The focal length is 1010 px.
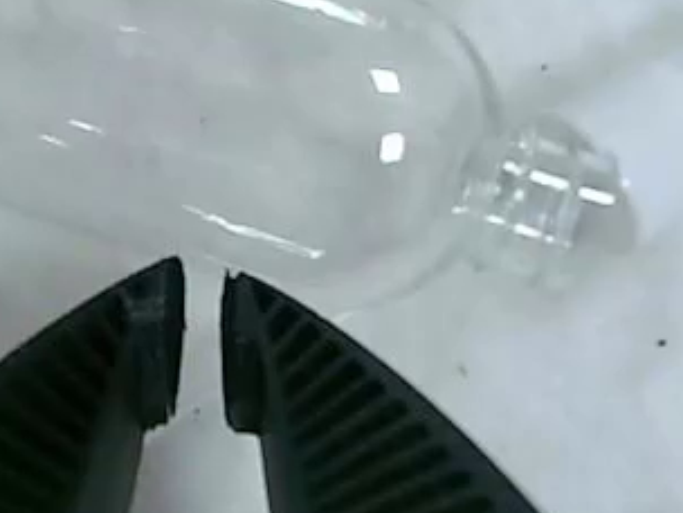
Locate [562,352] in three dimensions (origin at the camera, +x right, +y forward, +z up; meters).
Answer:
(0.033, 0.155, -0.014)

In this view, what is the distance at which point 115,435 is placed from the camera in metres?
0.108

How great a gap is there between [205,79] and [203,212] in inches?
0.84

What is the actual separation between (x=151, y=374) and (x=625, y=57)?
3.68 inches

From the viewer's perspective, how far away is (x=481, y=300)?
0.156m

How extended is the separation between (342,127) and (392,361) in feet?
0.120

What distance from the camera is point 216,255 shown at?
15.3 cm

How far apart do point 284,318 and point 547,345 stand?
4.8 cm

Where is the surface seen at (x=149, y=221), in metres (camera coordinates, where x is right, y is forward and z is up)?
(-0.029, 0.152, 0.005)

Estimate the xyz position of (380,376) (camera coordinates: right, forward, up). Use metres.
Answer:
(0.004, 0.116, -0.013)

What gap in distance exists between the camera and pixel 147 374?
4.70 inches

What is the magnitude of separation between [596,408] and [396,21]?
2.61 inches

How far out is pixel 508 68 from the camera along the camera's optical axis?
0.531 ft

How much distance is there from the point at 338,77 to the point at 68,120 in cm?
4.3

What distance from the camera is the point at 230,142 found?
0.508ft

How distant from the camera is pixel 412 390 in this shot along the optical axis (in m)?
0.113

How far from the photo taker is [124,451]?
11.1cm

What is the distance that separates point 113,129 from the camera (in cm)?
15.3
